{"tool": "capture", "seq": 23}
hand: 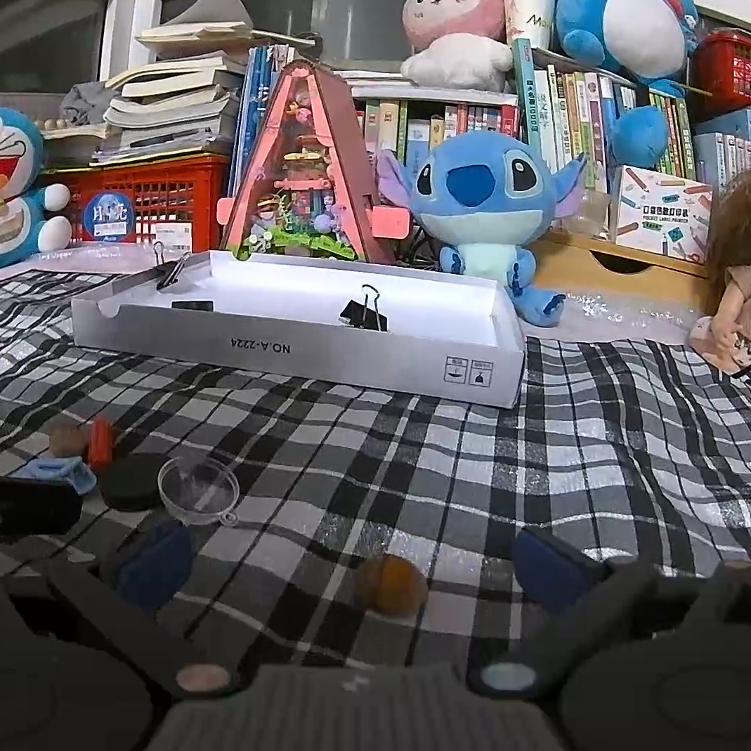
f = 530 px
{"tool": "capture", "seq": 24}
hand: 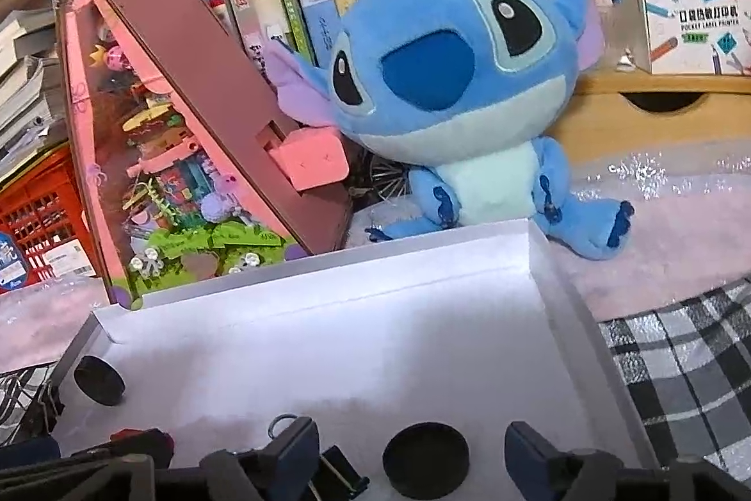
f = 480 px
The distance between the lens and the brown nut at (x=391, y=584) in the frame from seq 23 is 154 mm.
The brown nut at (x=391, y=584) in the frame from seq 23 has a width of 24 mm.
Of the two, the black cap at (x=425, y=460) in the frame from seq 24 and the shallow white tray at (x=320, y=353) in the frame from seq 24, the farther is the shallow white tray.
